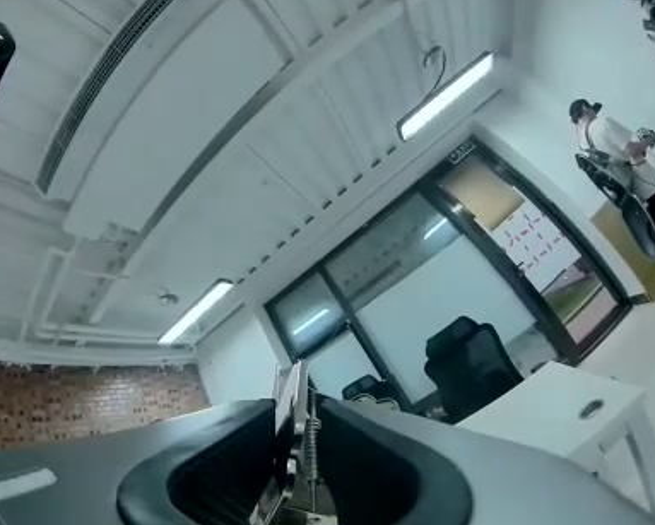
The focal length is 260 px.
depth from camera for the spot at 520,175
Answer:
Close to 2.58 m.
Judging by depth only, is the spot at 89,291 nearer to the viewer than the spot at 127,207? Yes or no?
Answer:
No.
Q: distance between the spot at 89,291 and the spot at 289,262?
Answer:
My estimate is 2.17 m.
How much is the distance from the spot at 89,322 to the spot at 284,329?
Answer:
Approximately 2.29 m.
Find the depth of the spot at 89,322.
Answer:
About 1.92 m from the camera.
What is the distance between the camera and the spot at 289,262?
Answer:
3.02 m.
